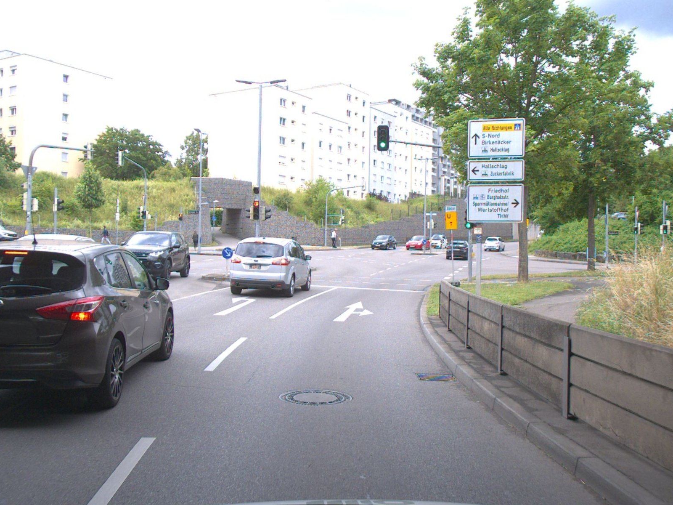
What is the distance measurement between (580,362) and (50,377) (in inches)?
175

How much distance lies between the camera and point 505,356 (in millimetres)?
8094

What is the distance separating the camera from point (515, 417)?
21.2 ft

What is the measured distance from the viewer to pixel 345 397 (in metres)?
7.21

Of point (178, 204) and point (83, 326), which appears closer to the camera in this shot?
point (83, 326)

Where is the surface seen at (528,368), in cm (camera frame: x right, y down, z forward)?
(203, 116, 720)

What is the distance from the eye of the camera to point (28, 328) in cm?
557

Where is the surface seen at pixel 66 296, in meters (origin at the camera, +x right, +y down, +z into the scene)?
(-2.33, 0.36, 5.83)

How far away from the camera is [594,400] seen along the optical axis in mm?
5584

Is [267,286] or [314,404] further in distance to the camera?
[267,286]

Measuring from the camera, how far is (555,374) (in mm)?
6502

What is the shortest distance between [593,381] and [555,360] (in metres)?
0.83

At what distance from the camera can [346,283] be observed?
26.7 meters

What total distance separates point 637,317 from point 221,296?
11.6m

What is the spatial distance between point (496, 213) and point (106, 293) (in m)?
14.0

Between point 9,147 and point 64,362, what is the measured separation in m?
80.7

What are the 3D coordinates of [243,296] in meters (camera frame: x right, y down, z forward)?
(-2.64, 1.20, 19.25)

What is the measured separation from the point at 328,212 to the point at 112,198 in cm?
2243

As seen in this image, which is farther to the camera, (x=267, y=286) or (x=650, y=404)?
(x=267, y=286)

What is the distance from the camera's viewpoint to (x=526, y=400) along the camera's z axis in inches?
264

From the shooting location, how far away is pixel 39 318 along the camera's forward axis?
562 cm

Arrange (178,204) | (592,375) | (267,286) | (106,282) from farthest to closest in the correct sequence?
(178,204) → (267,286) → (106,282) → (592,375)

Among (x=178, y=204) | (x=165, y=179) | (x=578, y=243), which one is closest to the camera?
(x=578, y=243)
